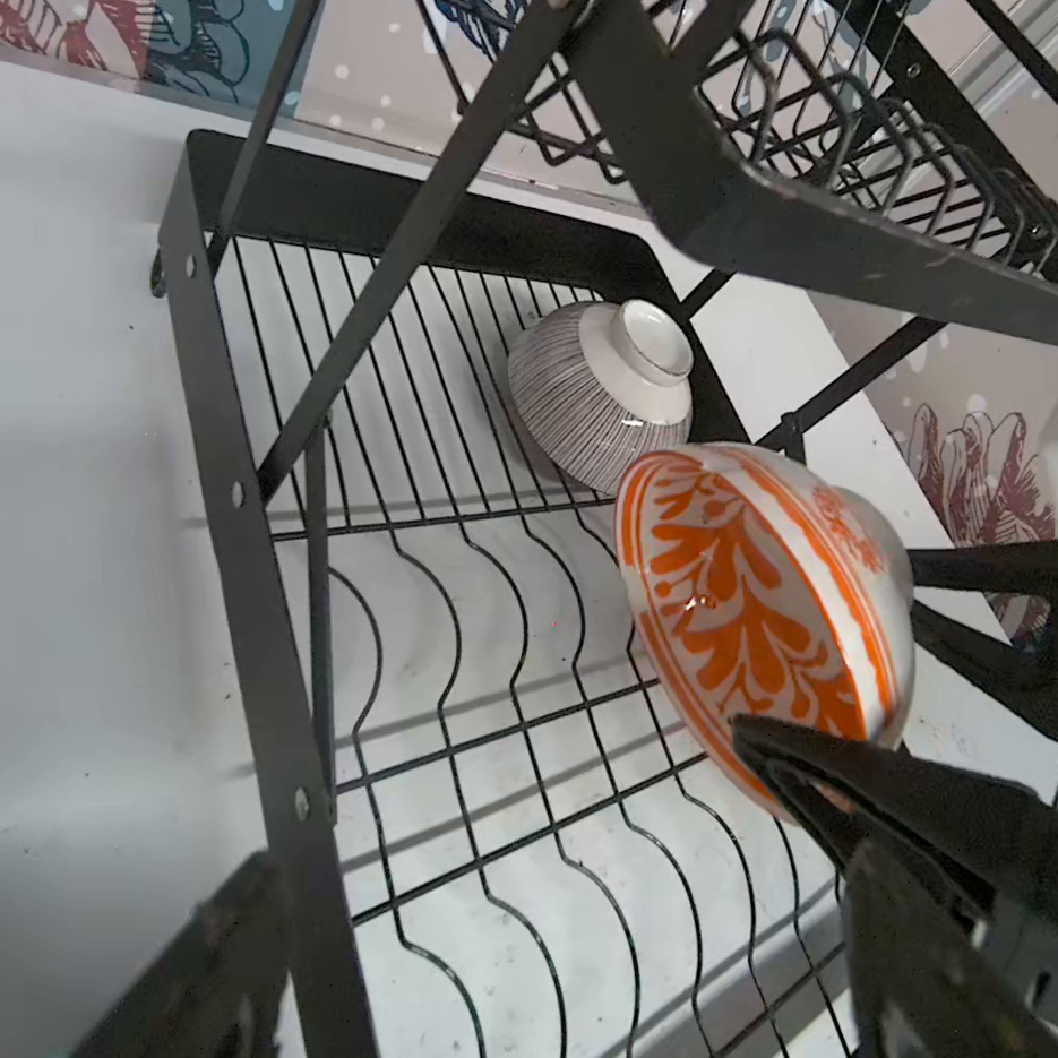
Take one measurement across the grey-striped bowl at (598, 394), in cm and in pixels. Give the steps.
Real span: about 9.9 cm
Opposite edges: (532, 440), (681, 329)
Apparent span = sqrt((681 - 532)^2 + (440 - 329)^2) = 186 px
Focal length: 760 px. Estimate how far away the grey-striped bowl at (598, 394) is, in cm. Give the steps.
Depth = focal length * real span / apparent span = 760 * 9.9 / 186 = 40.5 cm
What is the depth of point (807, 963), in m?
0.340
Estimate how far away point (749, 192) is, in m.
0.123
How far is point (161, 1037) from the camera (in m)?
0.066
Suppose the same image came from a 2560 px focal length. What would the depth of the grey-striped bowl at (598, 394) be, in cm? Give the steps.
Depth = focal length * real span / apparent span = 2560 * 9.9 / 186 = 136.3 cm
